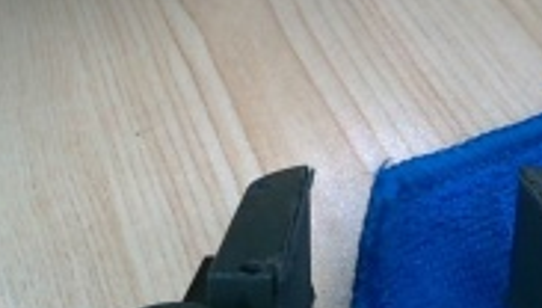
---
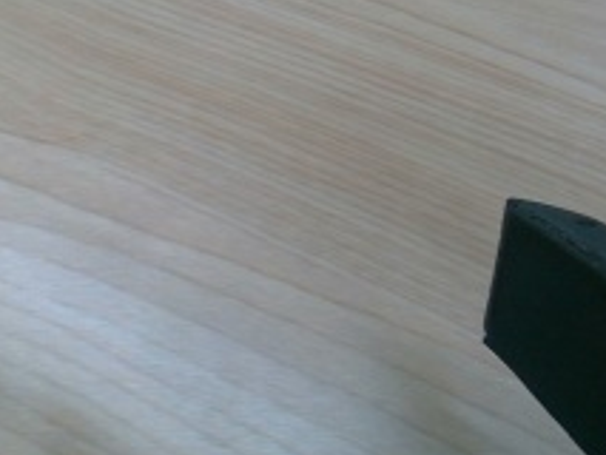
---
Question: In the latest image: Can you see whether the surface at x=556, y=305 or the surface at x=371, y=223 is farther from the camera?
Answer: The surface at x=371, y=223.

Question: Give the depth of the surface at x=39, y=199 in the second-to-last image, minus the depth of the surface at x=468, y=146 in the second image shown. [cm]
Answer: -2.3 cm.

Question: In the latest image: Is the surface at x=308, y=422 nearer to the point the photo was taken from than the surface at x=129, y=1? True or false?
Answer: True.

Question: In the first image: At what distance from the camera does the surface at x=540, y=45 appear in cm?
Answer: 13.9 cm.

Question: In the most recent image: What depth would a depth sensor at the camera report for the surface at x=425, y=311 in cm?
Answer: 13.7 cm.

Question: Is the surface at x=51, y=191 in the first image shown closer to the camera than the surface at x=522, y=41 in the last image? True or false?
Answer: True.

